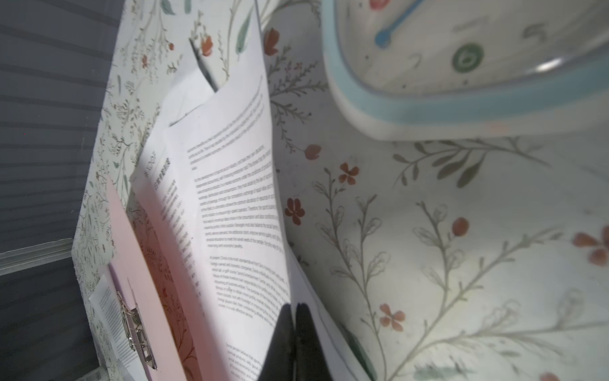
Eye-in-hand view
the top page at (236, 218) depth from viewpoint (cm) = 19
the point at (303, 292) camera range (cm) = 15
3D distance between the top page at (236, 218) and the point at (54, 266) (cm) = 93
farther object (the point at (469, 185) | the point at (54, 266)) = point at (54, 266)
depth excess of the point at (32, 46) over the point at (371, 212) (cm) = 17
